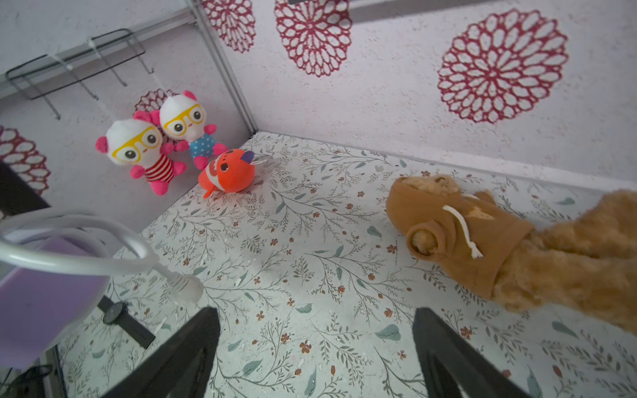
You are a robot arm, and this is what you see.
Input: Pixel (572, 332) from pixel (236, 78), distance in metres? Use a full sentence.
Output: Measured point to point, pixel (572, 332) and pixel (236, 78) are 0.929 meters apart.
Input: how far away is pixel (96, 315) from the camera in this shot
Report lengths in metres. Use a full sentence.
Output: Relative to the camera, pixel (96, 315) sits at a depth of 0.464 meters.
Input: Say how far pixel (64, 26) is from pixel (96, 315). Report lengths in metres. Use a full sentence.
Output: Taking depth into account, pixel (64, 26) and pixel (96, 315) are 0.580 meters apart.
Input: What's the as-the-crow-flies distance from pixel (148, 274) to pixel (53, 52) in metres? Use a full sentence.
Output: As the crow flies, pixel (148, 274) to pixel (53, 52) is 0.488 meters.
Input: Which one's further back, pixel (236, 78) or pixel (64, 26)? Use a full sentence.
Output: Comparing how far pixel (236, 78) and pixel (64, 26) are from the camera, the farther is pixel (236, 78).
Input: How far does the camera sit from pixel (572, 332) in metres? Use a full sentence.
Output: In camera coordinates, pixel (572, 332) has a depth of 0.263 meters.
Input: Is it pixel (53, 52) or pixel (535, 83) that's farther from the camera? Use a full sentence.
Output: In terms of distance to the camera, between pixel (53, 52) and pixel (535, 83) the larger belongs to pixel (53, 52).
